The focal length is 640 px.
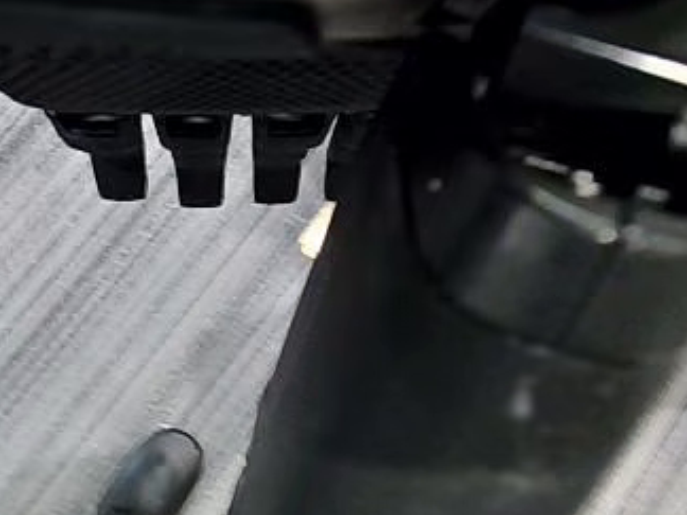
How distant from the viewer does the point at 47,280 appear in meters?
0.578

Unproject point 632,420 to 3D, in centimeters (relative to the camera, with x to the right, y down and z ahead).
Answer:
(2.6, 1.5, 6.4)

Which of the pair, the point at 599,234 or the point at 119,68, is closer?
the point at 599,234

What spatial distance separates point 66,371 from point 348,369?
1.862ft

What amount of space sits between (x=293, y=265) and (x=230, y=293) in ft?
0.228

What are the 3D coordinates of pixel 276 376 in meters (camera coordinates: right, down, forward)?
(-0.008, 0.015, 0.080)

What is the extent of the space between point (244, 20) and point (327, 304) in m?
0.029

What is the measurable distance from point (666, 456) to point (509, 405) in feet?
2.351

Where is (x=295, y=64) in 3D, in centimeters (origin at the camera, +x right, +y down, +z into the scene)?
(-0.6, -2.2, 7.4)

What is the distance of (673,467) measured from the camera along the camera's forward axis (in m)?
0.683

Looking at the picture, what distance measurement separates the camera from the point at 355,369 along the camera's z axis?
65 mm

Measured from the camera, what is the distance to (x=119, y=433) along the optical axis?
562 mm

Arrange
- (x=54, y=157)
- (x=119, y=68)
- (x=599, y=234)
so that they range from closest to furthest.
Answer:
(x=599, y=234)
(x=119, y=68)
(x=54, y=157)

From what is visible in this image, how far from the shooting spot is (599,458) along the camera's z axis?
0.065m

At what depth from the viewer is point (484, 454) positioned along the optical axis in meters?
0.062

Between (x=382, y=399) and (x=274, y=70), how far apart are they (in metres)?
0.040

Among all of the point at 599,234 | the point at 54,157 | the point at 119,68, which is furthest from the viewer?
the point at 54,157

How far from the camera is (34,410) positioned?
1.802 ft

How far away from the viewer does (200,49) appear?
62mm

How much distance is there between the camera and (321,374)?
0.224 ft

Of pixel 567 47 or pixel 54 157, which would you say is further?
pixel 54 157

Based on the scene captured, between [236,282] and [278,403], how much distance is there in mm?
553
